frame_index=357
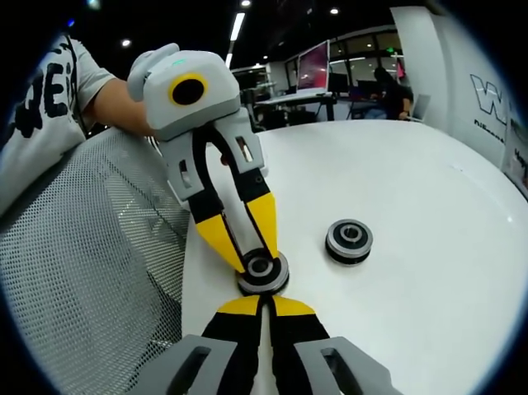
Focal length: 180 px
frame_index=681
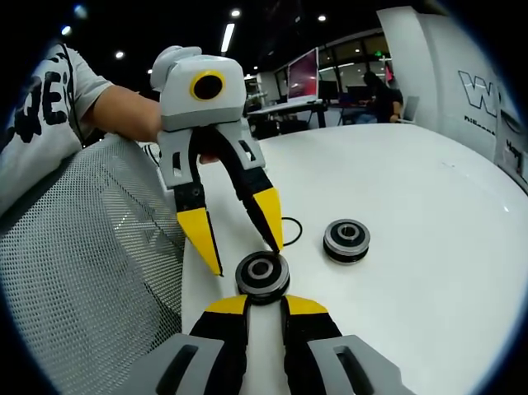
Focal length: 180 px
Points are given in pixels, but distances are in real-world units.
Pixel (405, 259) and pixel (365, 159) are twenty-six centimetres apart.
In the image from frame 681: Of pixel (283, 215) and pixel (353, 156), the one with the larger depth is pixel (353, 156).
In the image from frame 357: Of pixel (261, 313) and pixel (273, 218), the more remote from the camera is pixel (273, 218).
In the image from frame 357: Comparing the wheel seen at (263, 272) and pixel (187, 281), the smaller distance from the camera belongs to the wheel seen at (263, 272).
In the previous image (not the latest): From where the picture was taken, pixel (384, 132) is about forty-four centimetres away.
